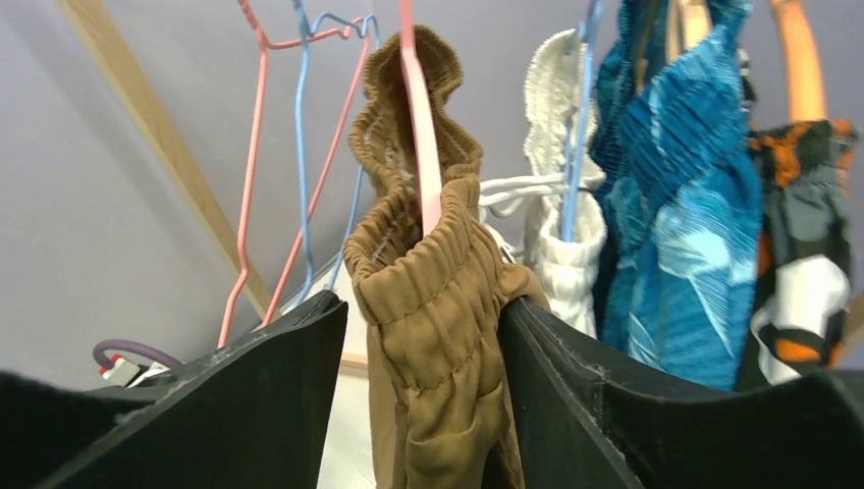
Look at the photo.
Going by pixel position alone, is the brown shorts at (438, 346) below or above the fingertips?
Below.
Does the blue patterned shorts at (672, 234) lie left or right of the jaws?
right
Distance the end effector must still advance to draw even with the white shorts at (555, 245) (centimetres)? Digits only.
6
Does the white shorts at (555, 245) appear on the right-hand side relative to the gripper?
Yes.
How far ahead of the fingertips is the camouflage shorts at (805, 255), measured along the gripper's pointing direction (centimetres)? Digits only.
2
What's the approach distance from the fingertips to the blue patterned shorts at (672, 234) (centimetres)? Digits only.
3
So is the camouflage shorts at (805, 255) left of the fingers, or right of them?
right
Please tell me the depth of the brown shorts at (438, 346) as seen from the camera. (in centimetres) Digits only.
10
